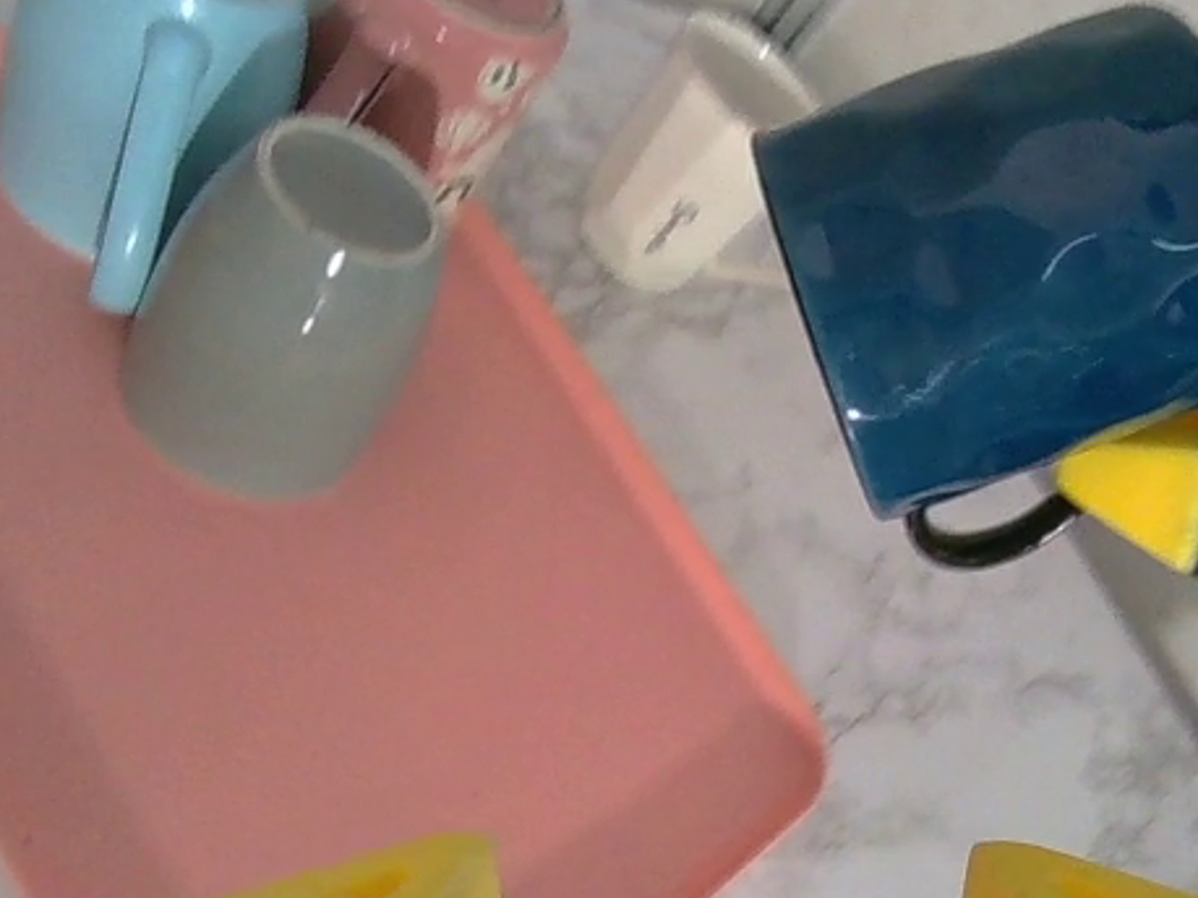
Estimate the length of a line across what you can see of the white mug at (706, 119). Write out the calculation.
Physical size ≈ 12.1 cm
Edge pixels: (678, 284), (725, 17)
Size in the image = √((725 - 678)² + (284 - 17)²) = 271 px
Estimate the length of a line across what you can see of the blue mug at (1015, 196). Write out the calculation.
Physical size ≈ 7.6 cm
Edge pixels: (968, 58), (1099, 435)
Size in the image = √((1099 - 968)² + (435 - 58)²) = 399 px
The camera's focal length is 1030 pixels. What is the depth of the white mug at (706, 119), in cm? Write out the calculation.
Distance from the camera = focal length × physical size / size in the image = 1030 × 12.1 / 271 = 46.0 cm
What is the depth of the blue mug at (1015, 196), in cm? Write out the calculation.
Distance from the camera = focal length × physical size / size in the image = 1030 × 7.6 / 399 = 19.6 cm
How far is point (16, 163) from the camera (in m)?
0.321
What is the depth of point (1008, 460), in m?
0.202
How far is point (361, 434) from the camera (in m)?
0.332
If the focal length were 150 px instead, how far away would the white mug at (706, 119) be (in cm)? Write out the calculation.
Distance from the camera = focal length × physical size / size in the image = 150 × 12.1 / 271 = 6.7 cm
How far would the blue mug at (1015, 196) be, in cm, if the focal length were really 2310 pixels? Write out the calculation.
Distance from the camera = focal length × physical size / size in the image = 2310 × 7.6 / 399 = 44.0 cm
